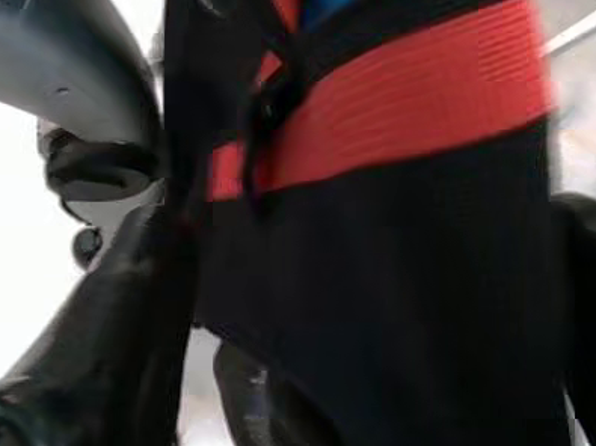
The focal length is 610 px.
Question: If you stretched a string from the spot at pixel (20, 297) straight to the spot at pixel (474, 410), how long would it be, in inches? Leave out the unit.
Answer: 31.1

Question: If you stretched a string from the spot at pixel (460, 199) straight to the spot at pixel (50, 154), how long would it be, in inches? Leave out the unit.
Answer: 15.7

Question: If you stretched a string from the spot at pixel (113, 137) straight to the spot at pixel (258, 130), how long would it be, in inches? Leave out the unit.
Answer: 13.0

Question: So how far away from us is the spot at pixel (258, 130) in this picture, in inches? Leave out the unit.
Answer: 3.8

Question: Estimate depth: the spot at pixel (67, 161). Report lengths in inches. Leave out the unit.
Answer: 16.1

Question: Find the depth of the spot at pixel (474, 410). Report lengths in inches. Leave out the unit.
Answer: 2.7

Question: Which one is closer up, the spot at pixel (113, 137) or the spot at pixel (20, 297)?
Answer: spot at pixel (113, 137)

